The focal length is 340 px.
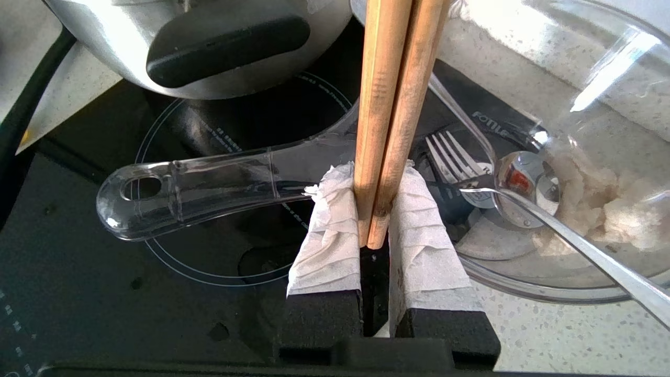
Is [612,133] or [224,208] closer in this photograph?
[224,208]

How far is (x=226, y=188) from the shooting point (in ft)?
0.645

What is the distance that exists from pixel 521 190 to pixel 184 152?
0.850 feet

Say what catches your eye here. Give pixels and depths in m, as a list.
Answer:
- fork [453,156]: 0.245 m
- hob [104,292]: 0.240 m

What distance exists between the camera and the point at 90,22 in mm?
200

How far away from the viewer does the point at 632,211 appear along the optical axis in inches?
9.05

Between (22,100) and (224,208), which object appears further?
(22,100)

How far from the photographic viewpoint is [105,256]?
25.0 centimetres

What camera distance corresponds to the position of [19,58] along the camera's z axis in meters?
0.335

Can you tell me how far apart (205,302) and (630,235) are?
293mm

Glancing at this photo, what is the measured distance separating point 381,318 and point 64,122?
316mm

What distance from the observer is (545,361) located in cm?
20.9

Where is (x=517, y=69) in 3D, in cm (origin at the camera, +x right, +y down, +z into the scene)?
(16.0, -10.9, 29.9)

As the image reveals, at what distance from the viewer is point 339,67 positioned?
1.020 ft

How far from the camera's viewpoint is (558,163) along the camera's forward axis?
0.252m

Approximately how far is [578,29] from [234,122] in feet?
0.967

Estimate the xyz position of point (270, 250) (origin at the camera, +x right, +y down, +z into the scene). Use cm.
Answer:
(-4.8, 4.2, 25.0)
